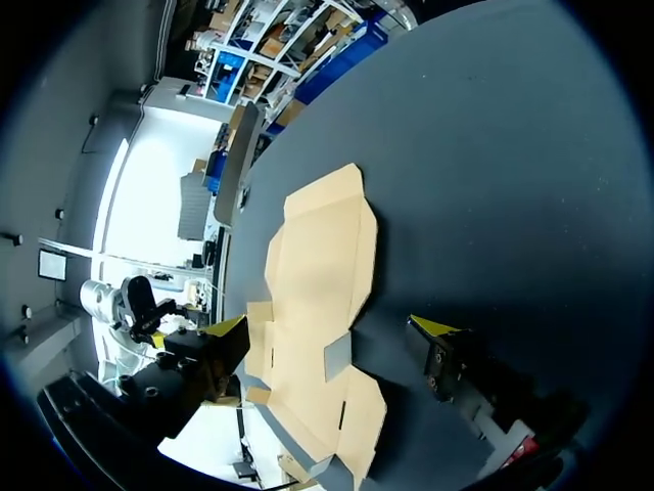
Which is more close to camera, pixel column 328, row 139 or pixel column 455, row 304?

Pixel column 455, row 304

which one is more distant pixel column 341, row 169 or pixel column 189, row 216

Pixel column 189, row 216

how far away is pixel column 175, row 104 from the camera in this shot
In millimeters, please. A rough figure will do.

2227 mm

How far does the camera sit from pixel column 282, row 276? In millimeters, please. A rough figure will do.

342 mm

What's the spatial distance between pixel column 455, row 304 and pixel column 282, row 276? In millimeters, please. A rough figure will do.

271 mm

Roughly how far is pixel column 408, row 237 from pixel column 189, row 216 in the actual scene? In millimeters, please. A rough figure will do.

3194 mm

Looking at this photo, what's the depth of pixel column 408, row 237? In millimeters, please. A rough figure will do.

170 mm

